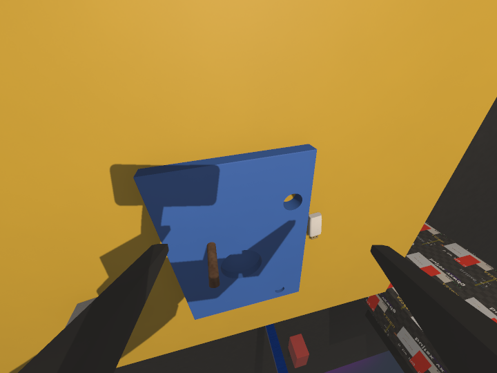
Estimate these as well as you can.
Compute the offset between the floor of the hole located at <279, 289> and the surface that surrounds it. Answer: 3 millimetres
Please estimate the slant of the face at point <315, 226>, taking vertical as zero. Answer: 90 deg
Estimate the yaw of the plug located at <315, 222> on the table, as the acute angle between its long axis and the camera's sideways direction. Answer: 80 deg
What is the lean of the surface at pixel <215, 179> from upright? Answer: 90 deg
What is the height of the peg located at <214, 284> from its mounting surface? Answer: 37 millimetres
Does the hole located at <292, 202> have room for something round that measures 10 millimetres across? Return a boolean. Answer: True
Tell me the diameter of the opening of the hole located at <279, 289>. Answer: 12 millimetres
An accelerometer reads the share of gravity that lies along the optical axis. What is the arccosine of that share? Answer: 33 deg
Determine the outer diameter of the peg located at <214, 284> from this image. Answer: 8 millimetres
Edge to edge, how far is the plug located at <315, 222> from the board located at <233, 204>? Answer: 7 millimetres
